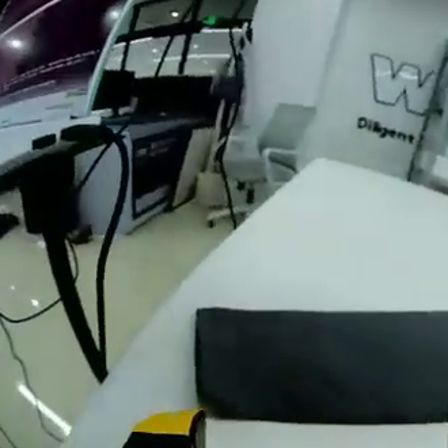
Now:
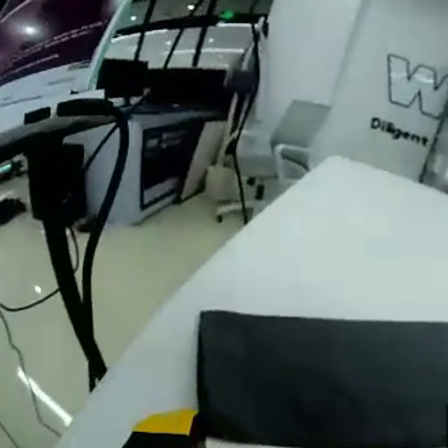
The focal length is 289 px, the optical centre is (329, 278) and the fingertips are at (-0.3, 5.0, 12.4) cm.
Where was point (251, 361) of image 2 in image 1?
[246, 353]
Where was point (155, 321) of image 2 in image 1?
[152, 323]
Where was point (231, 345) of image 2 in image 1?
[226, 339]
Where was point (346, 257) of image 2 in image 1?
[332, 254]
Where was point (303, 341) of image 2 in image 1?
[292, 332]
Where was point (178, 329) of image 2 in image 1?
[175, 329]
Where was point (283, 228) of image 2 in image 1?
[273, 229]
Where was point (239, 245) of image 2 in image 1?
[232, 246]
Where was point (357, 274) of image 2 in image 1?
[343, 270]
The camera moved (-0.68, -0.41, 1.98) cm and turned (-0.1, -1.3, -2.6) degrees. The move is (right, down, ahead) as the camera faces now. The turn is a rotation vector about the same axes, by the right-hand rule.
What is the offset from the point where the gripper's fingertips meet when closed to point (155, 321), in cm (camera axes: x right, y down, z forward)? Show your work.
In image 1: (152, 323)
Lens distortion: too large to triangulate
Depth by eye ≈ 16.2 cm
Right of the camera ≈ -11.3 cm
Down from the camera ≈ 2.8 cm
From the fingertips = (right, down, depth) - fingertips = (-11.3, 2.8, 16.2) - (-0.3, 5.0, 12.4) = (-11.0, -2.2, 3.8) cm
Between the fingers? no
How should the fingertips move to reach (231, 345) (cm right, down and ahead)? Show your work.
In image 1: (226, 339)
Lens distortion: too large to triangulate
Depth by eye ≈ 16.6 cm
Right of the camera ≈ -6.0 cm
Down from the camera ≈ 4.1 cm
From the fingertips = (right, down, depth) - fingertips = (-6.0, 4.1, 16.6) - (-0.3, 5.0, 12.4) = (-5.7, -0.9, 4.2) cm
Between the fingers? no
